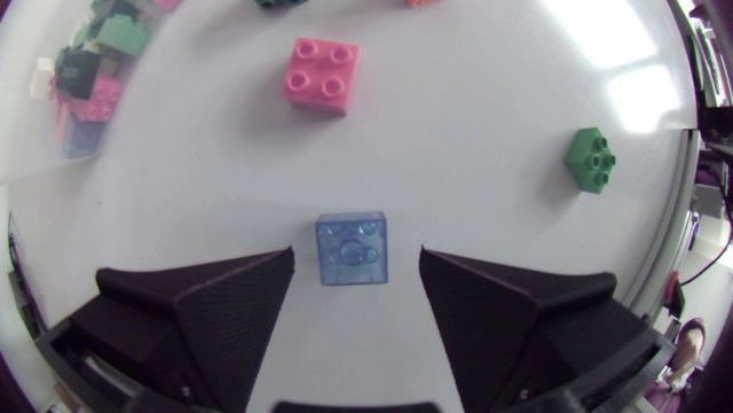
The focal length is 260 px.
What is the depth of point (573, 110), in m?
0.126
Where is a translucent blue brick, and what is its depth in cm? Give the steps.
Location: (349, 233)
Edges: (319, 249), (386, 247)
Size in the image = sqrt((386 - 319)^2 + (249 - 247)^2) = 67 px
Physical size ≈ 2.9 cm
Depth = focal length * physical size / size in the image = 260 * 2.9 / 67 = 11.3 cm
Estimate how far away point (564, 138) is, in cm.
12.8
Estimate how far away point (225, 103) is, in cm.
12.9
